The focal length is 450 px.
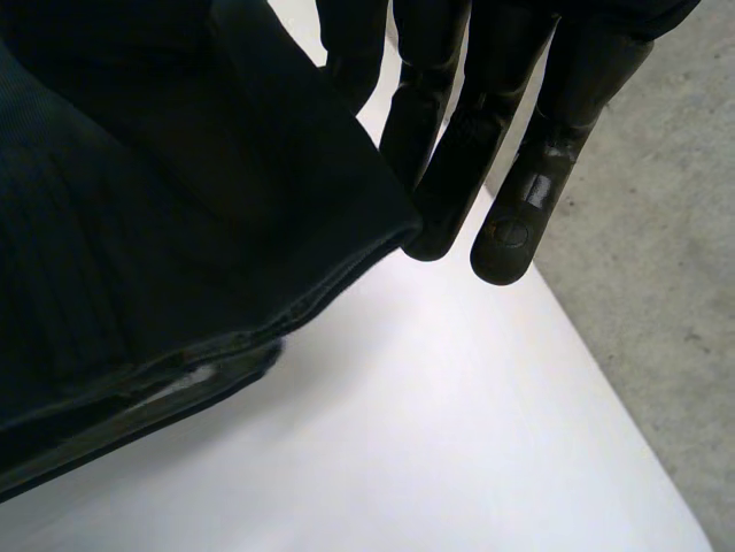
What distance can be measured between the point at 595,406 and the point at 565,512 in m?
0.186

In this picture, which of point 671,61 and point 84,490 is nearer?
point 84,490

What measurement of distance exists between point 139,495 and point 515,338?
35.3 centimetres

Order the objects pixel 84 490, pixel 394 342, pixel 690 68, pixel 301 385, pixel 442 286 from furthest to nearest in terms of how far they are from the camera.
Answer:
1. pixel 690 68
2. pixel 442 286
3. pixel 394 342
4. pixel 301 385
5. pixel 84 490

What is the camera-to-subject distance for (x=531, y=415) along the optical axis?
1.230ft

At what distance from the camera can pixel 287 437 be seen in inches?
8.06

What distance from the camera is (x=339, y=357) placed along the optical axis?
252 millimetres

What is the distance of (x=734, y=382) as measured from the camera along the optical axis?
493 millimetres

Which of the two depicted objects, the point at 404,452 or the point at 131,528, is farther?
the point at 404,452

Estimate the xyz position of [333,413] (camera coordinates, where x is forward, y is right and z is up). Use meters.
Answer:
(0.230, -0.015, -0.072)

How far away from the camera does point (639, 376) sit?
0.545m

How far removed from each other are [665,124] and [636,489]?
388 millimetres

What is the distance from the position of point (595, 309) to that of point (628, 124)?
22.1cm

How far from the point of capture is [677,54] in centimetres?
47.6

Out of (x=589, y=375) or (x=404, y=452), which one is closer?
(x=404, y=452)

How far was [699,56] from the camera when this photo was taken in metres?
0.466

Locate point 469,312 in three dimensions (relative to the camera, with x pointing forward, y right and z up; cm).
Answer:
(38.8, 9.0, -3.4)

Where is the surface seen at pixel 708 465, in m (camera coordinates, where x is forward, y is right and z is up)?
(0.519, 0.399, -0.223)

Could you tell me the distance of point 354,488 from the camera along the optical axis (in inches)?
8.53

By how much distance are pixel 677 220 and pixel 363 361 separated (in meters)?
0.435

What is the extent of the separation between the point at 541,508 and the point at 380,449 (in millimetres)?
160

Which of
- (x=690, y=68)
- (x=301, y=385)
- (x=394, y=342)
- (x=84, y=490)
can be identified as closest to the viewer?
(x=84, y=490)

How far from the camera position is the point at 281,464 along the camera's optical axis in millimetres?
196
